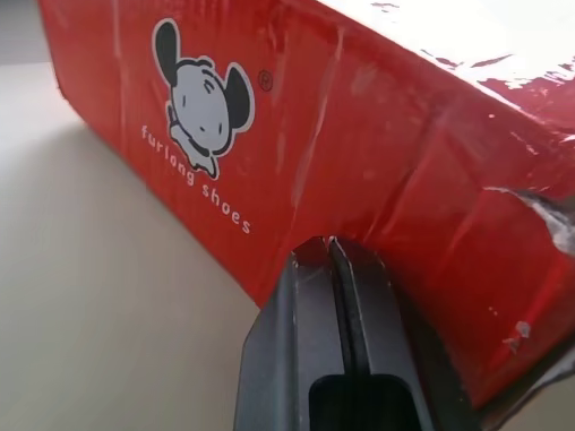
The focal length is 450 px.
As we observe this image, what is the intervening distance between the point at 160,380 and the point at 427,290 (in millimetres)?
72

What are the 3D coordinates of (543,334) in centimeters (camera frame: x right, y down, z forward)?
(4.2, 2.0, 7.2)

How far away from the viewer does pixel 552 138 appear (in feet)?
0.205

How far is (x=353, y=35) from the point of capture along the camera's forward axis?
7.9cm

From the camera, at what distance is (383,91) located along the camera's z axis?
0.260 ft

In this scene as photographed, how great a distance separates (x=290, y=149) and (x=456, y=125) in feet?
0.133

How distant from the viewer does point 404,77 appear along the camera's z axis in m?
0.075

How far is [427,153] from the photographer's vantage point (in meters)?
0.077

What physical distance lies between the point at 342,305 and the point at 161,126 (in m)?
0.090

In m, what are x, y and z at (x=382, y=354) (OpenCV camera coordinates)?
(0.013, 0.020, 0.062)

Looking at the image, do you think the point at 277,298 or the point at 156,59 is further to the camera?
the point at 156,59

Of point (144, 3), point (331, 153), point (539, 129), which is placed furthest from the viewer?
point (144, 3)

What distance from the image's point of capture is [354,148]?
89mm

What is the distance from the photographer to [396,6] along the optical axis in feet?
0.290

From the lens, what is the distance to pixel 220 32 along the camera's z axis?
105 mm

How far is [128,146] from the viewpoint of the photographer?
0.156 meters

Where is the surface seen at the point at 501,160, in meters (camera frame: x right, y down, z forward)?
(0.033, -0.008, 0.068)

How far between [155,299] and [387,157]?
85 mm

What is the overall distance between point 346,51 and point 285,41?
0.62 inches

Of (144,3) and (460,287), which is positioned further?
(144,3)

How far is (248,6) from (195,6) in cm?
2.0

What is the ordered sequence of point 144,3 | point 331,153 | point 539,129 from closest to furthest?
point 539,129
point 331,153
point 144,3

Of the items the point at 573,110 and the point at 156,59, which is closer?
the point at 573,110
